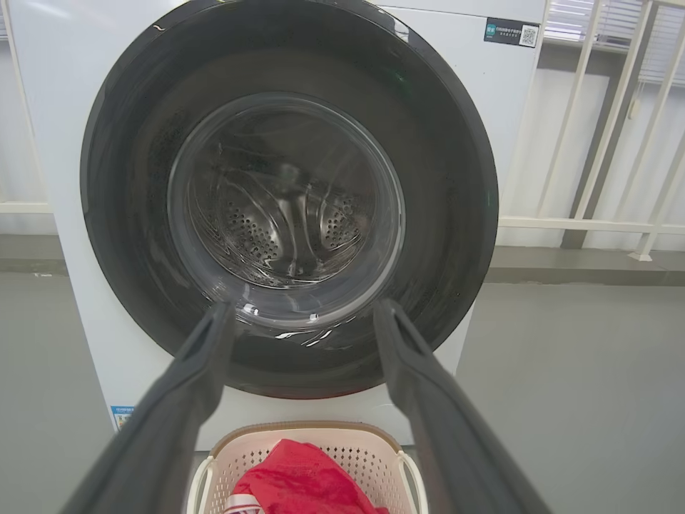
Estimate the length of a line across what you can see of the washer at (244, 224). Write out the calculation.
Actual span ~ 53.6 cm
Endpoints: (57, 224), (495, 224)
Apparent span = 495 - 57 = 438 px
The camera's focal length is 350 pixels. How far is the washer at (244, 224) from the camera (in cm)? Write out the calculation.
Distance = focal length * actual span / apparent span = 350 * 53.6 / 438 = 42.8 cm
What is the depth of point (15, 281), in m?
1.248
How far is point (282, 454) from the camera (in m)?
0.514
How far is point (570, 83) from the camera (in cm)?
131.7
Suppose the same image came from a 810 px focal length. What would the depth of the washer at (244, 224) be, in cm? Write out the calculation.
Distance = focal length * actual span / apparent span = 810 * 53.6 / 438 = 99.1 cm
